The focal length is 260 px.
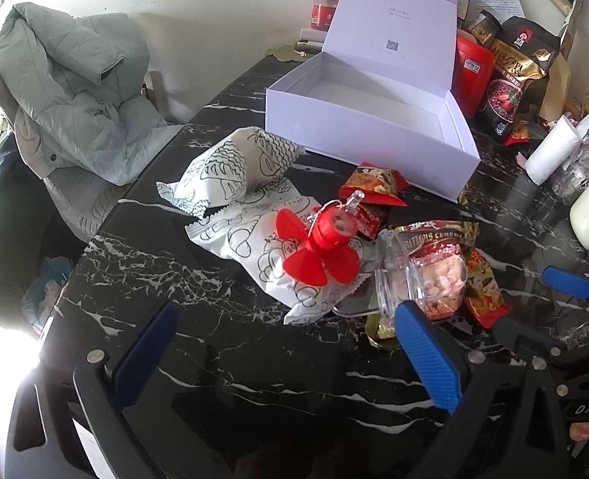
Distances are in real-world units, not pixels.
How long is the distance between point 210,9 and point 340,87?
490 mm

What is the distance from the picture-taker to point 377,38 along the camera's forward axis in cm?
32.1

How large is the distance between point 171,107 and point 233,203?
0.839 m

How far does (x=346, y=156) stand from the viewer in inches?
9.88

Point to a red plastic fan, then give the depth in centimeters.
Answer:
[320, 248], 13.2 centimeters

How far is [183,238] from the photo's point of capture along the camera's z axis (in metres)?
0.188

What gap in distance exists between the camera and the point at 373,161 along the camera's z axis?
243mm

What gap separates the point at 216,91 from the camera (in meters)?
0.692

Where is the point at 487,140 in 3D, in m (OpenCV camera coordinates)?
(0.354, -0.172, 0.352)

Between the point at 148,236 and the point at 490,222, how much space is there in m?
0.338

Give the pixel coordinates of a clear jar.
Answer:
(418, 274)

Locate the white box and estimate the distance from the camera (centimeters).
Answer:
(369, 121), 21.2 centimeters

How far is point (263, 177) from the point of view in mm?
179

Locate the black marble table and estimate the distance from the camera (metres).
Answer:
(253, 375), 0.137 metres

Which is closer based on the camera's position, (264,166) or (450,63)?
(264,166)

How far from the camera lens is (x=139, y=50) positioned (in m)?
0.517

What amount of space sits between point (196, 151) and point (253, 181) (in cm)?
11.7

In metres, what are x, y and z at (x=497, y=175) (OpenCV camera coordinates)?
(0.300, -0.087, 0.287)

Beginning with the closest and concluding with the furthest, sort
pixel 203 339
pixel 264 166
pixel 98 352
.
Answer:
pixel 98 352, pixel 203 339, pixel 264 166

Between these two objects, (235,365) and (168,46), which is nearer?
(235,365)

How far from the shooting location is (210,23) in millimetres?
508
